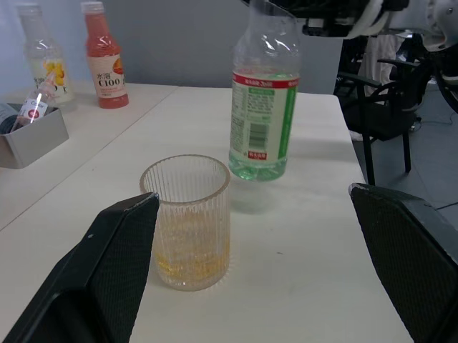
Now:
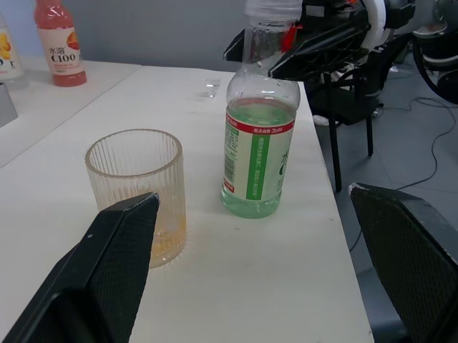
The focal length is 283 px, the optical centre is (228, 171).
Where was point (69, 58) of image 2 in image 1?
[114, 82]
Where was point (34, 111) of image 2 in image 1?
[83, 133]
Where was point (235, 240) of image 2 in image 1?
[277, 264]
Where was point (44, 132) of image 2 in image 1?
[92, 153]
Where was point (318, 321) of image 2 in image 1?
out of view
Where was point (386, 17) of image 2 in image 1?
moved
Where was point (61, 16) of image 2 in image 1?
[109, 45]
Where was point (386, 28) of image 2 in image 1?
moved
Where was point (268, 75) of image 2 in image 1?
moved
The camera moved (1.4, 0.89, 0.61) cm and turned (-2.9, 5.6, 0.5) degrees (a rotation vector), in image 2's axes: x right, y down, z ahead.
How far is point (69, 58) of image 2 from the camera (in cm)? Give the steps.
In image 1: (114, 82)
Lens distortion: small
Without the rotation = (114, 82) rotated by (2.9, -5.6, -0.5) degrees = (77, 63)
Shift in x = 77 - 69 = 8 px, too small to triangulate
Depth by eye ≈ 53.5 cm
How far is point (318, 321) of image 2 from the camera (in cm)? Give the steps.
In image 1: out of view, so can't triangulate
Depth by eye ≈ 20.2 cm
